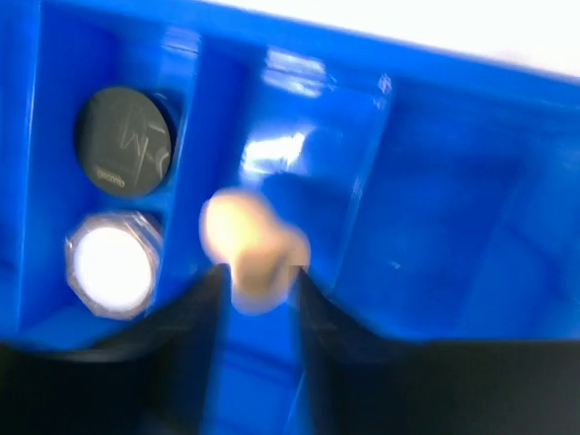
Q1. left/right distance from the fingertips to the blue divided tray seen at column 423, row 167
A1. right: 8.7 cm

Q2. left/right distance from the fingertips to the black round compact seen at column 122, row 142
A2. left: 7.8 cm

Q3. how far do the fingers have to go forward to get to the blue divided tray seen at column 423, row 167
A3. 7.9 cm

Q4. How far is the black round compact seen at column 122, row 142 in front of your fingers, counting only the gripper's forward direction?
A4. 9.0 cm

